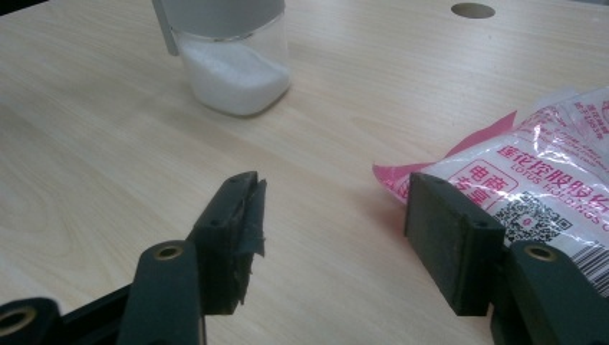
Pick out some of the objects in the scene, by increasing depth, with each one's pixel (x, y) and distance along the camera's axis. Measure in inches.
- pink white plastic bag: [545, 177]; 5.4 in
- clear jar with gray lid: [233, 53]; 8.6 in

